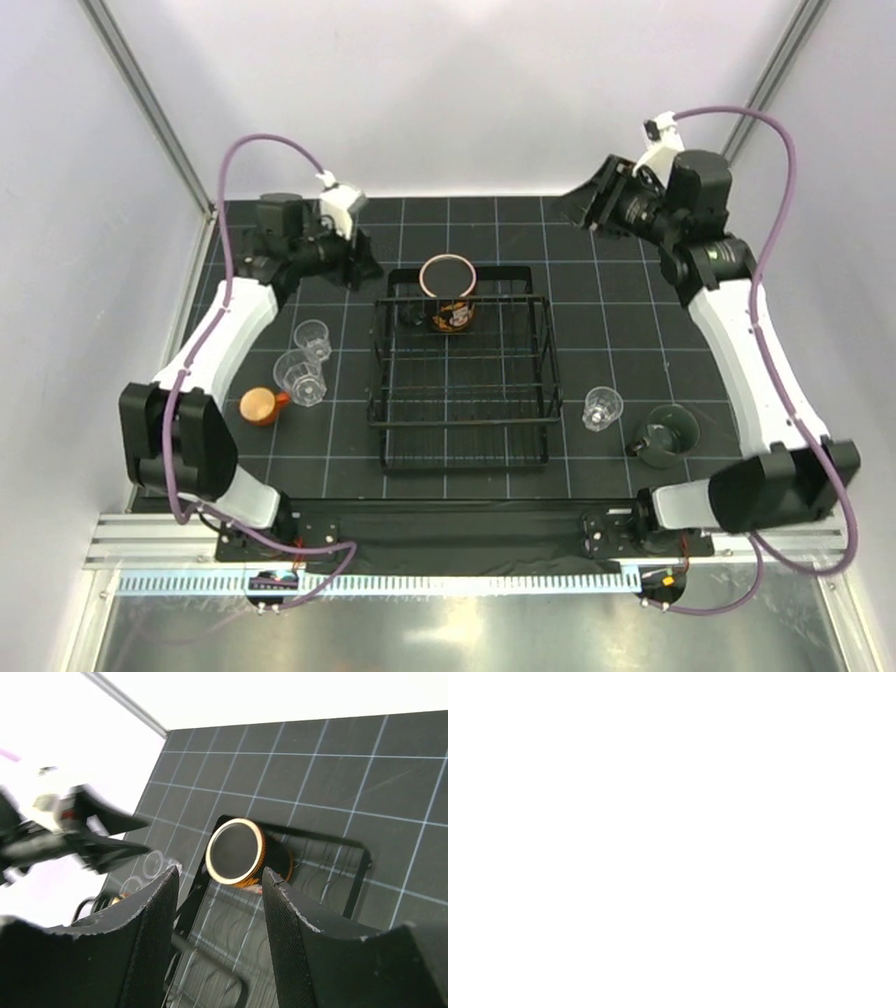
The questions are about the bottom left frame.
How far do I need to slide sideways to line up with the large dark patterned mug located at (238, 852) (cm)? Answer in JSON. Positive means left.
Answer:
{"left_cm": -2.2}
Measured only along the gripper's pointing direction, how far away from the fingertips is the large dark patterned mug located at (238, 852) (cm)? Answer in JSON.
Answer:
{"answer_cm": 17.0}
